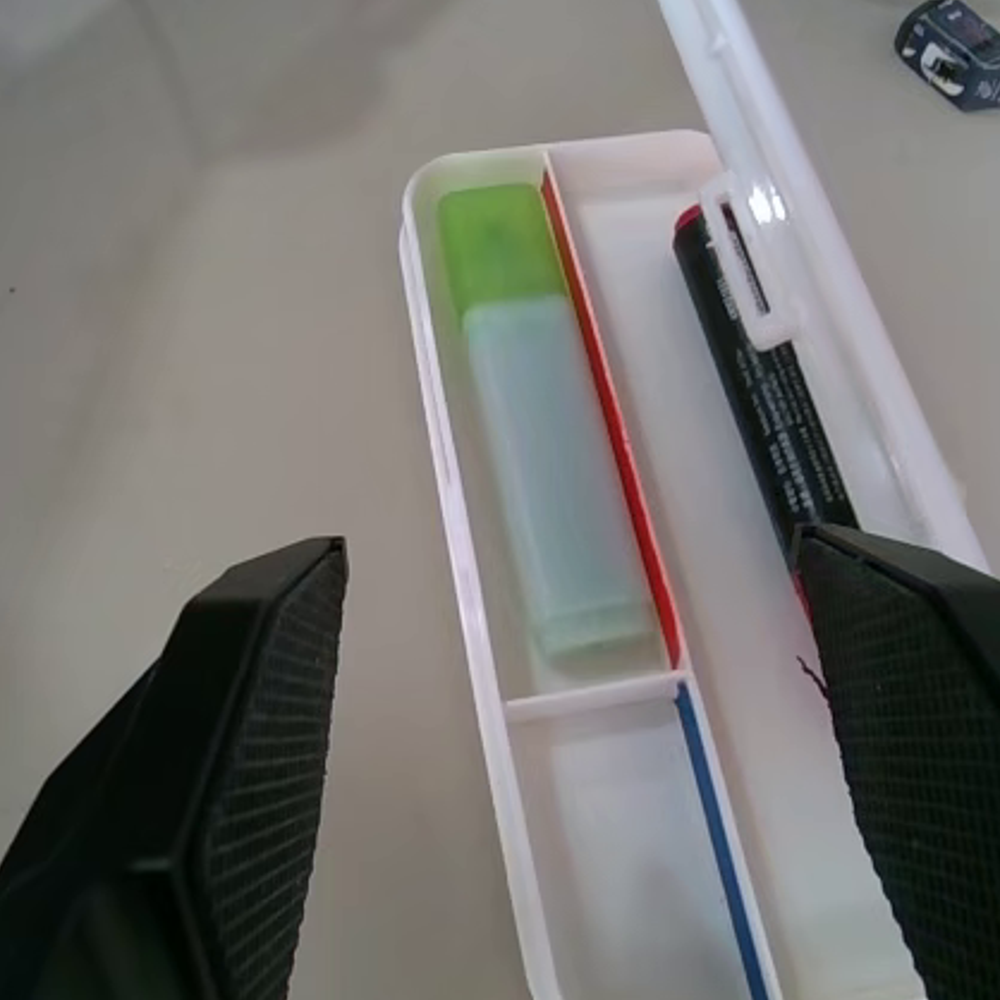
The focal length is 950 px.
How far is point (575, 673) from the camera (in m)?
0.207
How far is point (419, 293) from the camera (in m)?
0.240
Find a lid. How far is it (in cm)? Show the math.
Location: (494, 228)
Opposite edges: (447, 258), (551, 233)
Apparent span = √((551 − 447)² + (258 − 233)²) = 107 px
Real span ≈ 2.8 cm
Depth = focal length × real span ÷ apparent span = 950 × 2.8 ÷ 107 = 24.9 cm
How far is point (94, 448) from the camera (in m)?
0.233
